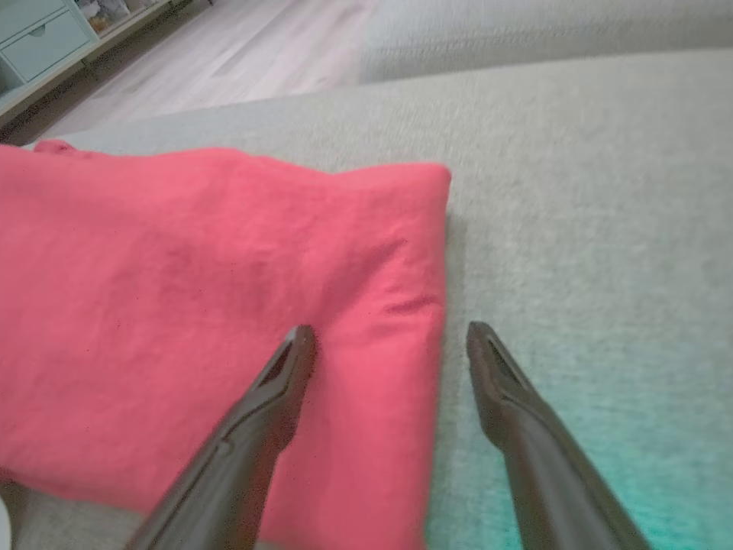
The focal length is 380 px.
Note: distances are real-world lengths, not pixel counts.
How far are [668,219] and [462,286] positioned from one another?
7.4 cm

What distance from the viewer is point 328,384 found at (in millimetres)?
98

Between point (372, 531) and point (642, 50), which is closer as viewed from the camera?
point (372, 531)

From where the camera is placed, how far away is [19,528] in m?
0.114

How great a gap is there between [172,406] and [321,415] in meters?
0.038

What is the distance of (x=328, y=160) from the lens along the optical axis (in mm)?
202

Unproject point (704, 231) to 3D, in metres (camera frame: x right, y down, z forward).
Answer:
(0.110, -0.015, 0.116)

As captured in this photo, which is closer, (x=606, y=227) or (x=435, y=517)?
(x=435, y=517)

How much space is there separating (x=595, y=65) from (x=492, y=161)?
124mm

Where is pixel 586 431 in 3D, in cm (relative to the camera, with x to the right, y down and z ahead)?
(5.5, 3.9, 8.8)

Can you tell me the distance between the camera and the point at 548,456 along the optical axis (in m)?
0.063

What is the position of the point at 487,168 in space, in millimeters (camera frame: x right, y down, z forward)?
(53, -46, 165)

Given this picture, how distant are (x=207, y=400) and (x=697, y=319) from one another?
0.135m

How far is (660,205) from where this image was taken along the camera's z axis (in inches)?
5.03

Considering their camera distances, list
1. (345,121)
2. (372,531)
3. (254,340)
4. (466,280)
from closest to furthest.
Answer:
(372,531) → (254,340) → (466,280) → (345,121)

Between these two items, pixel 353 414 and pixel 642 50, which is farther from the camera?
pixel 642 50

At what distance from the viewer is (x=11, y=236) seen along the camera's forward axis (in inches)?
4.96

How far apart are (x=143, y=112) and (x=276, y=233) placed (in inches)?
69.27

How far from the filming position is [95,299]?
0.359 feet

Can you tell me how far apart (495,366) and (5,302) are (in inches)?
5.63

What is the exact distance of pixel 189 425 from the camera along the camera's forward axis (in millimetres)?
95

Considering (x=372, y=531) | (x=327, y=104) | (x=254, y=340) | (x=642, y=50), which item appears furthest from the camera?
(x=642, y=50)

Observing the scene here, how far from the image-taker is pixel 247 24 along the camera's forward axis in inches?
79.06
